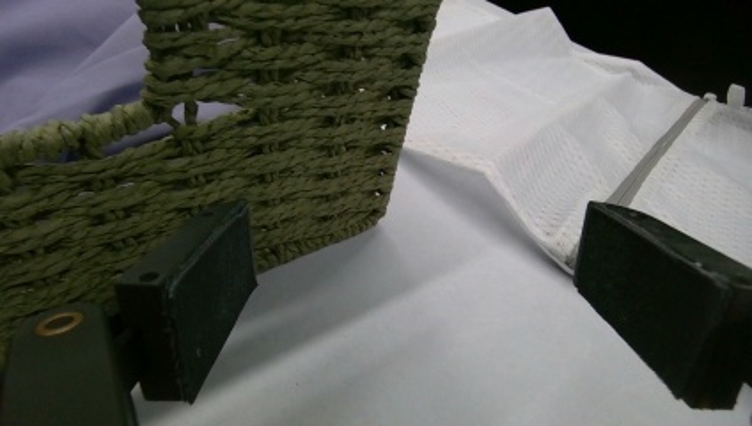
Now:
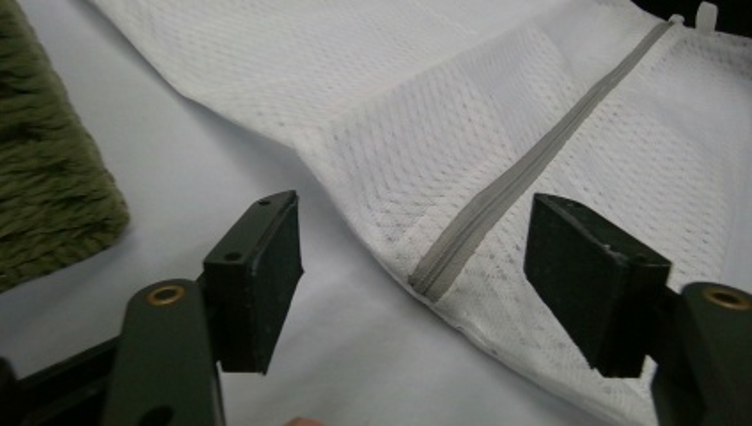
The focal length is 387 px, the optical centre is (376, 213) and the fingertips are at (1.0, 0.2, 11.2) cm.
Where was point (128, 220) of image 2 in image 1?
[385, 211]
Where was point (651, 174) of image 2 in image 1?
[713, 209]
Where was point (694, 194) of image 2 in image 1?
[750, 224]
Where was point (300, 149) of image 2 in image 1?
[486, 173]
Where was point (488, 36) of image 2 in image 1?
[569, 104]
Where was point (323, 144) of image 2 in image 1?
[499, 170]
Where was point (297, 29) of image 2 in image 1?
[429, 95]
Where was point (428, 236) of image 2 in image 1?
[575, 232]
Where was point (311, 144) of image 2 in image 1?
[492, 170]
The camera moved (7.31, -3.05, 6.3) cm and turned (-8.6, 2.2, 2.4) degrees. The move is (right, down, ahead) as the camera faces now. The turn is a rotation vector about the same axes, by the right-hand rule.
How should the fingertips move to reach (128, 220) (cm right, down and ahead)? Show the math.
Match in image 1: (385, 211)
Lens distortion: small
With the camera's turn undone = (385, 211) rotated by (8.6, -2.2, -2.4) degrees = (369, 152)
Shift in x = 369 - 128 = 241 px
Pixels from centre = 369 - 376 = -7 px
Depth = (focal length · move right - pixels from centre · move ahead) / shift = (387 · 7.31 - (-7) · 6.3) / 241 = (2828.97 - (-44.1)) / 241 = 2873.07 / 241 = 11.9 cm
Right of the camera = (x - centre x) · depth / focal length = (128 - 376) · 11.9 / 387 = -7.6 cm
Down from the camera = (y - centre y) · depth / focal length = (220 - 213) · 11.9 / 387 = 0.2 cm
From the fingertips = (right, down, depth) - fingertips = (-7.6, 0.2, 11.9) - (1.0, 0.2, 11.2) = (-8.6, 0.0, 0.7) cm
Would closing now pinch that exact spot? no
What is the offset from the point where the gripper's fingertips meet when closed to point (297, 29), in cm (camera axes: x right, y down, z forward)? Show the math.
Match in image 1: (429, 95)
Lens distortion: small
With the camera's turn undone = (429, 95) rotated by (8.6, -2.2, -2.4) degrees = (410, 27)
Shift in x = 410 - 297 = 113 px
Pixels from centre = 410 - 376 = 34 px
Depth = (focal length · move right - pixels from centre · move ahead) / shift = (387 · 7.31 - 34 · 6.3) / 113 = (2828.97 - 214.2) / 113 = 2614.77 / 113 = 23.1 cm
Right of the camera = (x - centre x) · depth / focal length = (297 - 376) · 23.1 / 387 = -4.7 cm
Down from the camera = (y - centre y) · depth / focal length = (29 - 213) · 23.1 / 387 = -11.0 cm
From the fingertips = (right, down, depth) - fingertips = (-4.7, -11.0, 23.1) - (1.0, 0.2, 11.2) = (-5.7, -11.2, 11.9) cm
Would closing now pinch that exact spot? no
